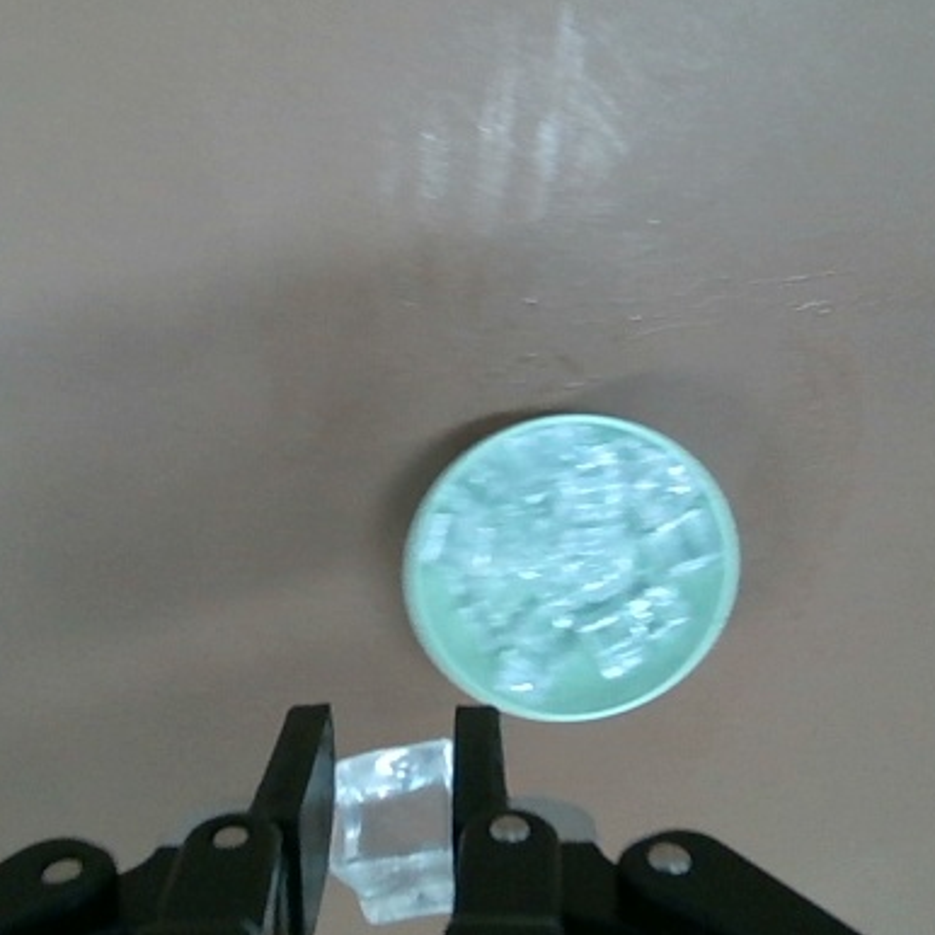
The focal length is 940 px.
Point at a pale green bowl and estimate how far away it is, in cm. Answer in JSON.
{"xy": [580, 696], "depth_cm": 40.4}
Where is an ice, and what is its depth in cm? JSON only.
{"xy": [391, 846], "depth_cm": 16.5}
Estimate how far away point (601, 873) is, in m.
0.115
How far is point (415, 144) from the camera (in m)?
0.395
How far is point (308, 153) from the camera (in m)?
0.395
